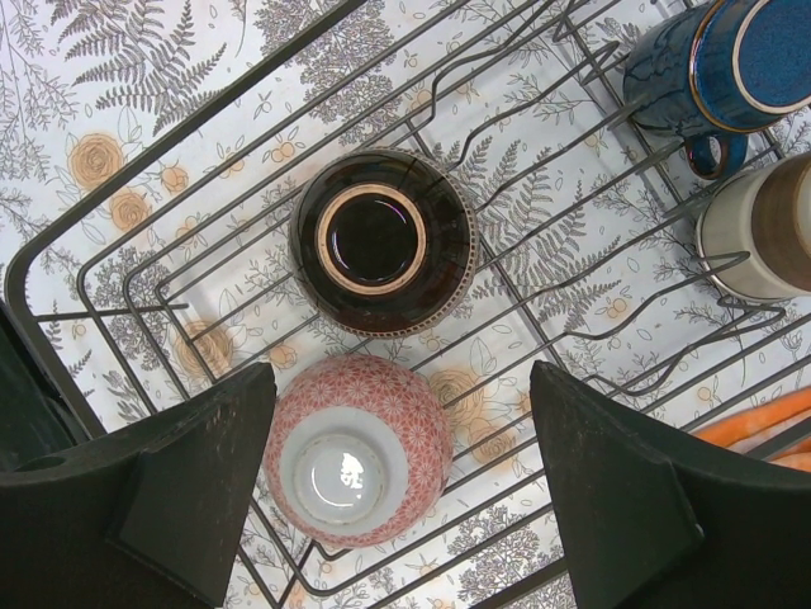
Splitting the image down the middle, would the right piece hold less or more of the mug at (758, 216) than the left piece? more
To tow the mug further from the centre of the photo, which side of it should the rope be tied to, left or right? right
